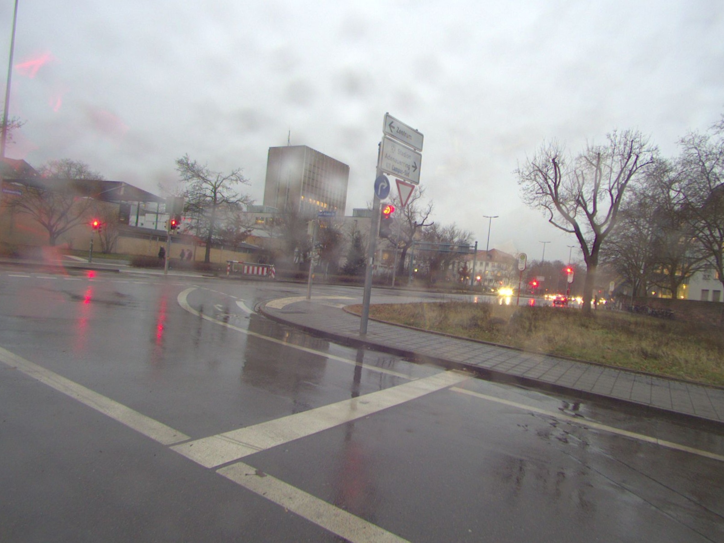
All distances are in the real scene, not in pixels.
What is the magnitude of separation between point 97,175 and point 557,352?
146ft

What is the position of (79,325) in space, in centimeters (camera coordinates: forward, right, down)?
(842, -516, 95)

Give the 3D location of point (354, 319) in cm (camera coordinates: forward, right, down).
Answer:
(1354, -22, 139)

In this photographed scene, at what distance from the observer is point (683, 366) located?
10.2 metres

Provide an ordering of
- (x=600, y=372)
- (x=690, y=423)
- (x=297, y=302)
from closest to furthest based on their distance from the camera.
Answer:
1. (x=690, y=423)
2. (x=600, y=372)
3. (x=297, y=302)

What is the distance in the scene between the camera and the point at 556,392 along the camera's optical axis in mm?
7633

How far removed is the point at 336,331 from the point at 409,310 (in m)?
4.84

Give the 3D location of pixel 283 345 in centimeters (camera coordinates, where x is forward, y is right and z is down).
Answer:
(886, -155, 141)

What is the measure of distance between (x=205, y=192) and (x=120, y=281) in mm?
36086

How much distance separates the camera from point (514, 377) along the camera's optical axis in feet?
26.5

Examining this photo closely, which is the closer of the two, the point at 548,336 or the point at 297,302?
the point at 548,336

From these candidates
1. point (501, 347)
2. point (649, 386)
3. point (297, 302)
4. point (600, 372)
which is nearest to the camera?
point (649, 386)

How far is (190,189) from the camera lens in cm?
5481

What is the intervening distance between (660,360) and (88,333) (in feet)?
40.4

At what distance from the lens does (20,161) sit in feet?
36.6

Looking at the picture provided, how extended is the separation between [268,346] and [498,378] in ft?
14.4

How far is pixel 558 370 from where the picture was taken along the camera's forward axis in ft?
29.1

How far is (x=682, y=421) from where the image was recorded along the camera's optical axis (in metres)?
6.63

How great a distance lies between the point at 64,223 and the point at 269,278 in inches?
1273

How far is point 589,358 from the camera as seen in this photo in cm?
1018

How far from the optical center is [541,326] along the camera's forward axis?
1452cm

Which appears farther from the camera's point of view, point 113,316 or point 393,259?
point 393,259
